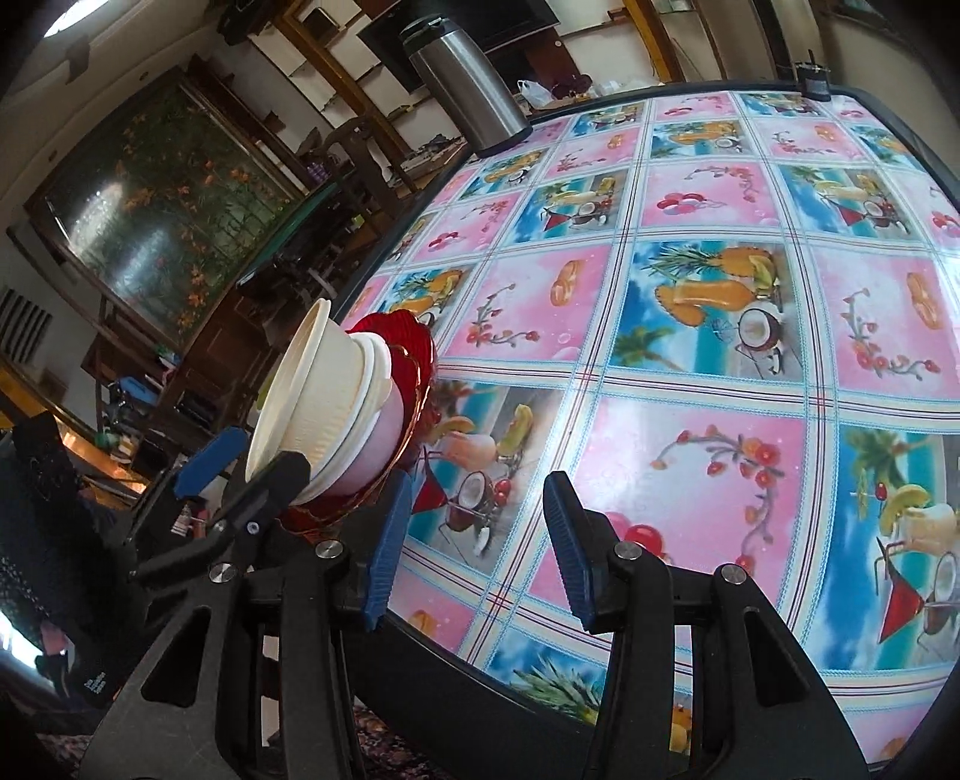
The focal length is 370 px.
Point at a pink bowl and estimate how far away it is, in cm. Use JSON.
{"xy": [383, 438], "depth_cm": 22.6}
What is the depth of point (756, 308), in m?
0.181
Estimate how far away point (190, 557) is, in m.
0.090
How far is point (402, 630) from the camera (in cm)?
19.2
